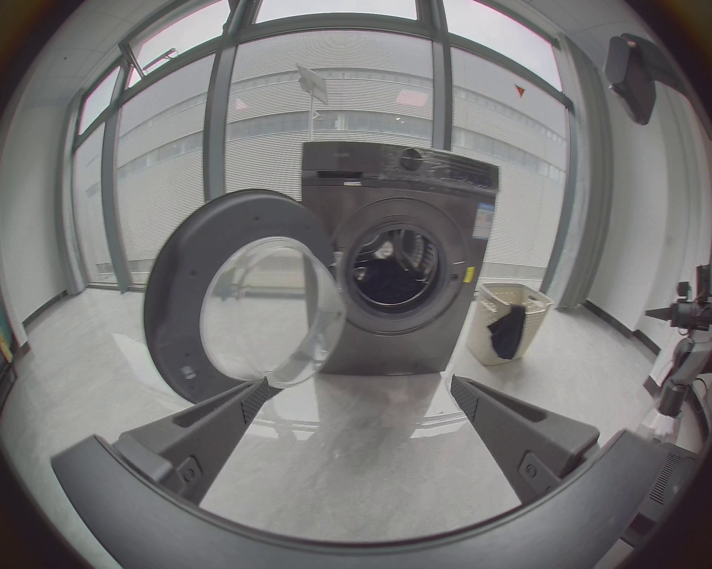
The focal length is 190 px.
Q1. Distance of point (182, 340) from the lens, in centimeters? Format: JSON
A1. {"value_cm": 21.0}

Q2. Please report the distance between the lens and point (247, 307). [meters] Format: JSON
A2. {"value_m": 0.301}

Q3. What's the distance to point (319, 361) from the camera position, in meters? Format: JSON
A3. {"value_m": 0.405}

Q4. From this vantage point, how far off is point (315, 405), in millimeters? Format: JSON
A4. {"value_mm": 632}

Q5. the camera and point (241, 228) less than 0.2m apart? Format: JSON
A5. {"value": false}

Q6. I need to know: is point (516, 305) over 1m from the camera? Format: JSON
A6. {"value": false}

